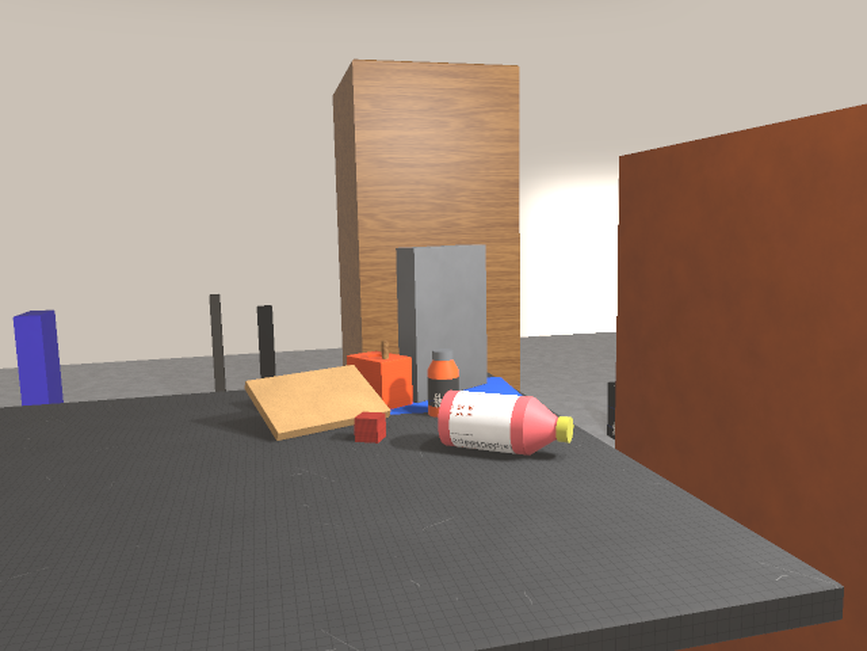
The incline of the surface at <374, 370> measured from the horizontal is 90 deg.
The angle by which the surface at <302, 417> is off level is 27 deg.
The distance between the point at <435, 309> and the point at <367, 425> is 11 inches.
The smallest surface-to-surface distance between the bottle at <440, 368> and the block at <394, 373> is 2 inches.
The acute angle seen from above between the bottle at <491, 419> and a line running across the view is 25 deg.
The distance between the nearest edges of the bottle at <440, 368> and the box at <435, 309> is 2 inches.
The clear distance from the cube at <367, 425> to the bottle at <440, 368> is 4 inches.
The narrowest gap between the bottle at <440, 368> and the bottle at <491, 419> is 4 inches.
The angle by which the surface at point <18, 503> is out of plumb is 90 deg.
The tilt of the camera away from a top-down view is 82 deg.
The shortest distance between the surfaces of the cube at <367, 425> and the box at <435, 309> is 7 inches.
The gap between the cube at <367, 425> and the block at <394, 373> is 5 inches.
